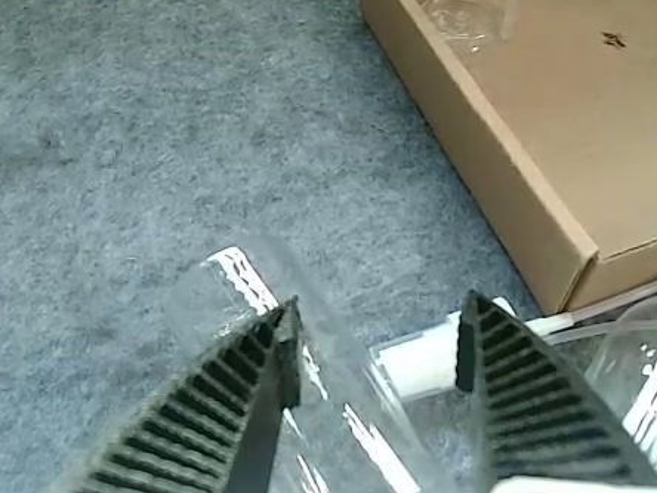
In the real scene, the surface at (93, 332) and the surface at (132, 102) are separated by 94 mm, point to point.
Of the surface at (132, 102) and the surface at (62, 398), the more remote from the camera is the surface at (132, 102).
The surface at (320, 215) sits 229 mm from the camera.
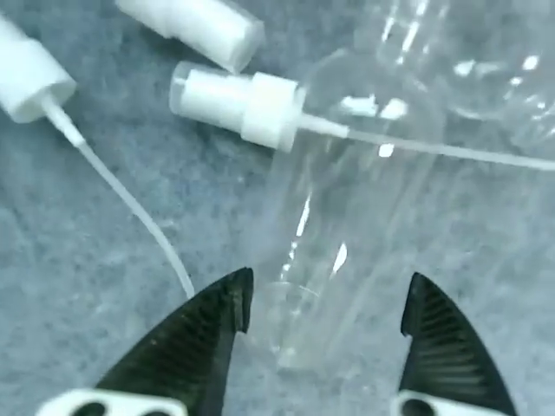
In the real scene, the surface at (30, 165) and the surface at (201, 276) are separated by 77 mm, point to point.
Of the surface at (211, 159) and the surface at (146, 399), the more remote from the camera is the surface at (211, 159).
The surface at (101, 129) sits 144 mm from the camera.
